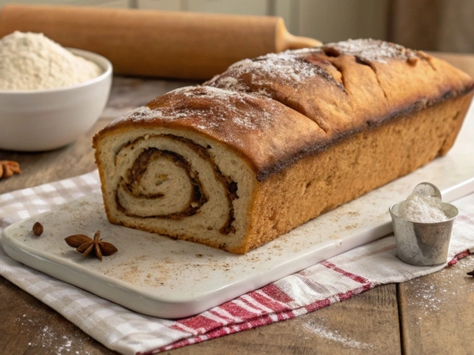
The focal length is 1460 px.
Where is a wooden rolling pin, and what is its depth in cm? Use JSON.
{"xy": [130, 35], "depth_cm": 129.9}
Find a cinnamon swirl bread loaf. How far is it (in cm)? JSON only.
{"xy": [278, 140], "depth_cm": 98.2}
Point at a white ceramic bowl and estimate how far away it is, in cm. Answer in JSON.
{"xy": [26, 108], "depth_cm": 111.9}
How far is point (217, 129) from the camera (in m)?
0.963
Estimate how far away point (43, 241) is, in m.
0.978
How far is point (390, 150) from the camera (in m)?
1.068
